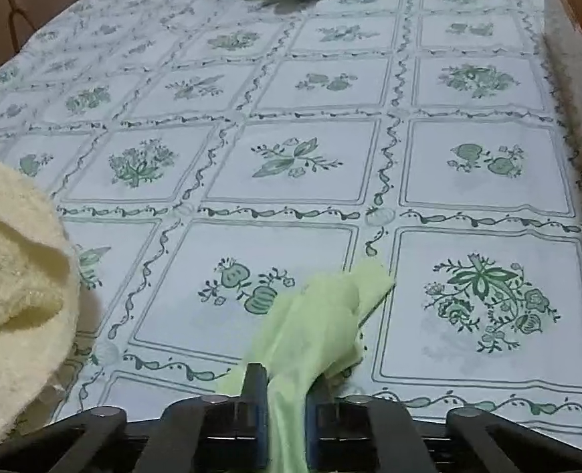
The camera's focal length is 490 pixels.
Tell me how far into the scene the point at column 443, row 128 sits, measured from the camera. Report lengths in centimetres.
Roughly 26.2 cm
the camera and the point at column 142, row 465 less than 4 cm apart?
Nope
Taking 10 cm as the threshold, is the point at column 126, row 327 beyond it from the camera?
Yep
Tell me how far into the scene the point at column 245, row 322 sits, measured from the camera. Report lengths in centimetres.
Roughly 19.5 cm
